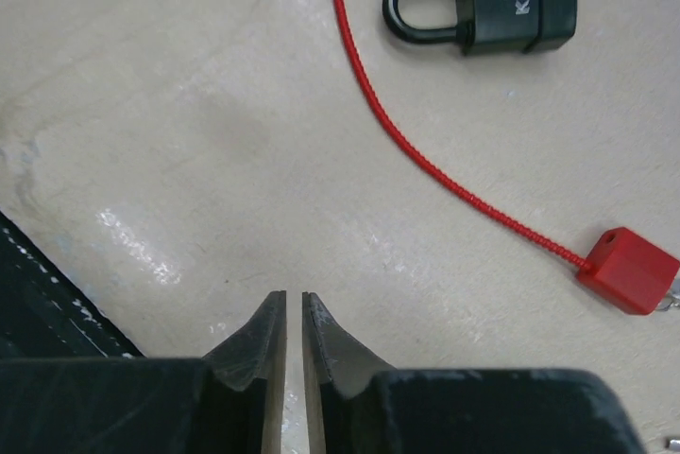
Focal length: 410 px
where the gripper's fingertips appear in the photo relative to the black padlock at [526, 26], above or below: Below.
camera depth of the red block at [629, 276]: 196 millimeters.
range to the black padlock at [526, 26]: 195 millimeters.
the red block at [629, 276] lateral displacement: Right by 161 millimeters.
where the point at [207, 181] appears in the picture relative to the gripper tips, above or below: Above.
